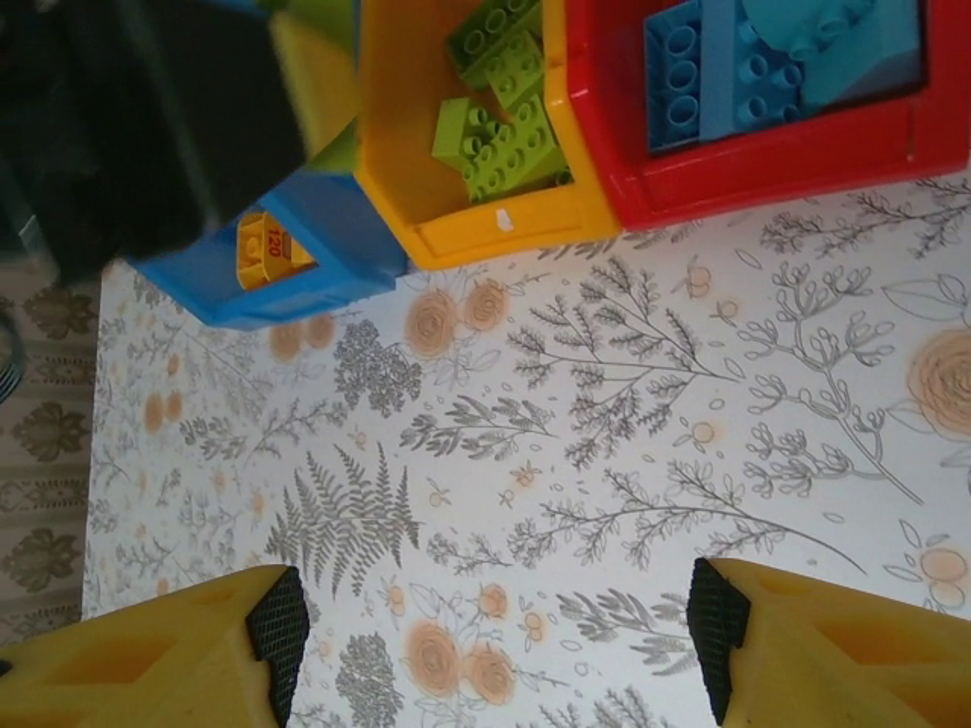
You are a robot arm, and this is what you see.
Looking through the camera, the green lego at column 474, row 44 is about thirty-three centimetres away.
The breadth of the small lime-green studded plastic brick at column 463, row 128 is about three centimetres.
The estimated distance from the green lego at column 474, row 44 to the yellow-orange bin at column 419, row 196 is ten centimetres.
The blue bin at column 322, row 208 appears at a camera distance of thirty-one centimetres.
The small lime-green studded plastic brick at column 463, row 128 has a depth from the camera of thirty-one centimetres.
